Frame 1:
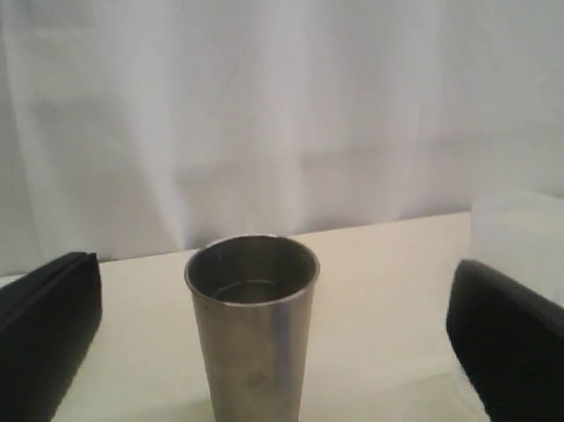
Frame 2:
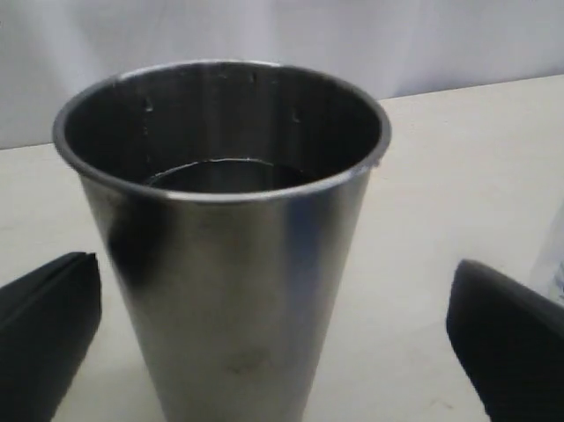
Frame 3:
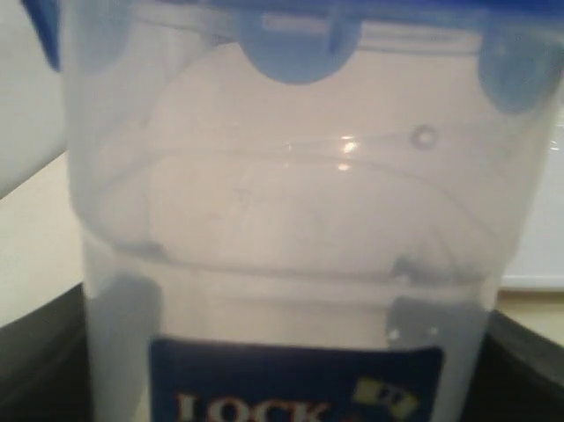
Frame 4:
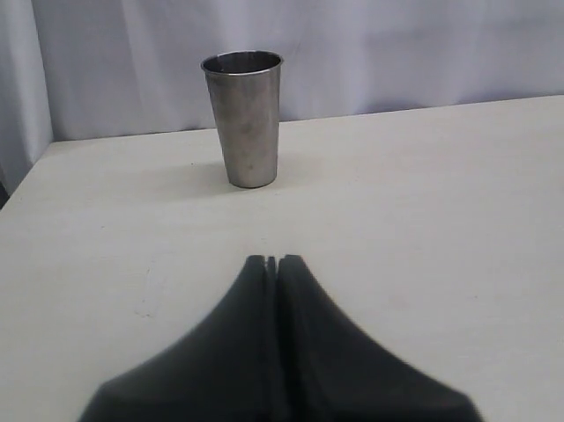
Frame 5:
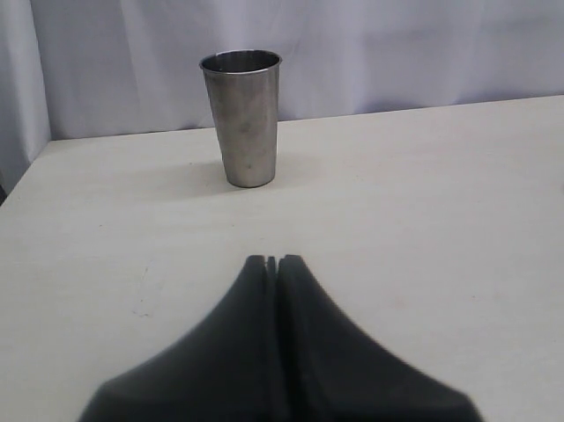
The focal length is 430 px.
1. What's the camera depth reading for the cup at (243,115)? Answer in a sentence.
Its depth is about 458 mm.
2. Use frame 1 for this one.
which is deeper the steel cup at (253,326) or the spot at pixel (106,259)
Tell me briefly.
The spot at pixel (106,259).
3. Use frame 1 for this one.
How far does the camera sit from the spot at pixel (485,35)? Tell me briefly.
Looks like 610 mm.
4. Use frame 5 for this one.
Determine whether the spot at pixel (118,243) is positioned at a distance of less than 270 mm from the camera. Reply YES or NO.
NO
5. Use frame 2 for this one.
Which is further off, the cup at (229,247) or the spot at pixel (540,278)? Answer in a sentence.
The spot at pixel (540,278), it's more distant.
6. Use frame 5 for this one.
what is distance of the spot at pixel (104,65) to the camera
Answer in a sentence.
It's roughly 607 mm from the lens.
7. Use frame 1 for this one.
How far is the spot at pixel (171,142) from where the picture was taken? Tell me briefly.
About 547 mm from the camera.
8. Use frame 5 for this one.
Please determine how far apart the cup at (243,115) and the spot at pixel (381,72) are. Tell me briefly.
Just about 305 mm.
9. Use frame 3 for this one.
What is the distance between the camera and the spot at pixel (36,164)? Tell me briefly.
Depth: 464 mm.
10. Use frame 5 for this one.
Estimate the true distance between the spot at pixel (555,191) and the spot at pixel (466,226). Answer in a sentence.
It's about 124 mm.
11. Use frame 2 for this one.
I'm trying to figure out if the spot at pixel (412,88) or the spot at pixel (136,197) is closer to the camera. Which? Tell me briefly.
Closer: the spot at pixel (136,197)
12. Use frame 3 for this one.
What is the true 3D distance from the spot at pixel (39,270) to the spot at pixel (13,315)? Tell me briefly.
Around 41 mm.
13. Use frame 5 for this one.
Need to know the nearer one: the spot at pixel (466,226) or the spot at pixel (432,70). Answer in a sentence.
The spot at pixel (466,226) is nearer.
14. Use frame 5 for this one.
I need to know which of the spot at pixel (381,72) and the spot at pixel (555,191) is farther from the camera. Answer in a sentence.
It would be the spot at pixel (381,72).
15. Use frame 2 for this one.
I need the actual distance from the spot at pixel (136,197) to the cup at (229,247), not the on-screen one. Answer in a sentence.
It's about 21 mm.
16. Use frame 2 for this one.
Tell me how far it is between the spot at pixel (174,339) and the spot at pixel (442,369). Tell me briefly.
Close to 154 mm.
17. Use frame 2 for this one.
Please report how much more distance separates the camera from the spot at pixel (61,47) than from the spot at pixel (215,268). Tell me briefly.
Around 276 mm, I think.
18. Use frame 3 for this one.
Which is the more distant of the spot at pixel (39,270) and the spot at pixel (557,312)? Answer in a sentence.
The spot at pixel (39,270) is the farther one.
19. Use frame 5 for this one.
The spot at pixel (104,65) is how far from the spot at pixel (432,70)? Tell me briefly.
Looks like 484 mm.
